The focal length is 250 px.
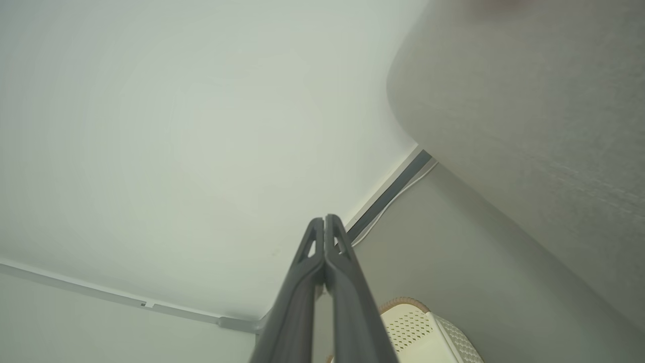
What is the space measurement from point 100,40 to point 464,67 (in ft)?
2.178

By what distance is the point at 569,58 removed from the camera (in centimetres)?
16.0

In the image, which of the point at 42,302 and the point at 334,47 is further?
the point at 42,302

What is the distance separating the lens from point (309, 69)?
0.586 m

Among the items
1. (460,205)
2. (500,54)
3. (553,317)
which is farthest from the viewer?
(460,205)

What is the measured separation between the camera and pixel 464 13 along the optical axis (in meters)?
0.279

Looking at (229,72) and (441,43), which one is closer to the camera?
(441,43)

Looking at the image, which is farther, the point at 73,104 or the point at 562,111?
the point at 73,104

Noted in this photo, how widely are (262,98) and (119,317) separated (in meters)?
0.843

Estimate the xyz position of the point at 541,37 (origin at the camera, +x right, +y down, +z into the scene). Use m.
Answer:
(0.173, -0.125, 0.183)

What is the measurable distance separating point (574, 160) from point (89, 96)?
0.799 meters

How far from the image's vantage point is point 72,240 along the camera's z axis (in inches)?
28.07

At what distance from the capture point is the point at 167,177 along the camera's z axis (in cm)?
66.5

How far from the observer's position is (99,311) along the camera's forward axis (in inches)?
30.43

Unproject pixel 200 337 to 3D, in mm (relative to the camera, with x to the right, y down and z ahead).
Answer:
(-438, 510, 907)

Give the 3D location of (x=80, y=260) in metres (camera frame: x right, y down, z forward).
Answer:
(-0.744, 0.193, 0.753)

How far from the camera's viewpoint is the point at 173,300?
0.911 meters

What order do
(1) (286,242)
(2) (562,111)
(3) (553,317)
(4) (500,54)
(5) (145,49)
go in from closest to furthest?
(2) (562,111), (4) (500,54), (3) (553,317), (5) (145,49), (1) (286,242)

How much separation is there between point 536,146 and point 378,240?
0.650 m

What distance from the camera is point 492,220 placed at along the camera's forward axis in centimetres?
53.3

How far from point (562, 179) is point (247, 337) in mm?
1137

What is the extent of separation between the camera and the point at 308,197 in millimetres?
781

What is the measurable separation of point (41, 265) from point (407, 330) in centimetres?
107.5
